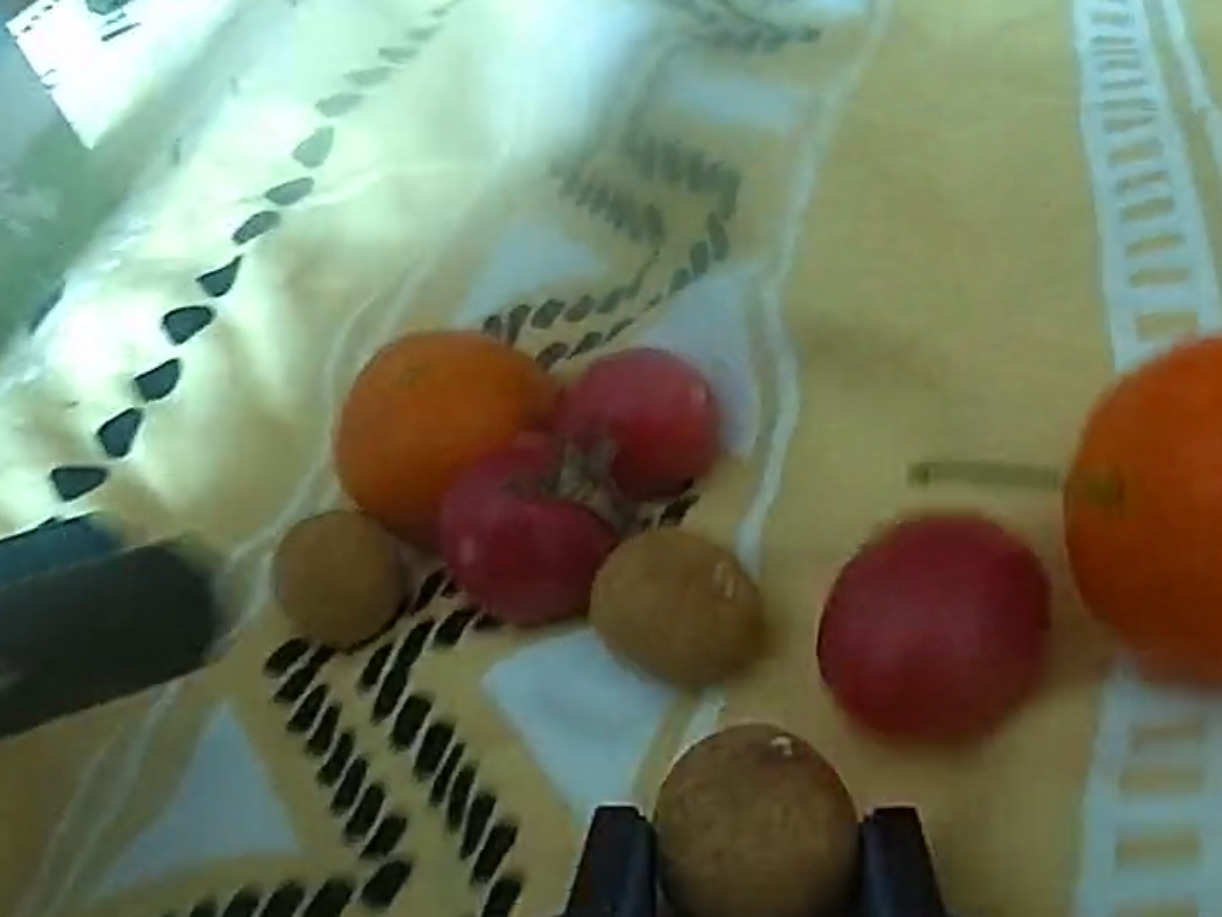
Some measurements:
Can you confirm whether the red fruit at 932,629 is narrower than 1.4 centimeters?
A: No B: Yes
A
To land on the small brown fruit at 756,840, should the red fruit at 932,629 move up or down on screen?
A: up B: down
B
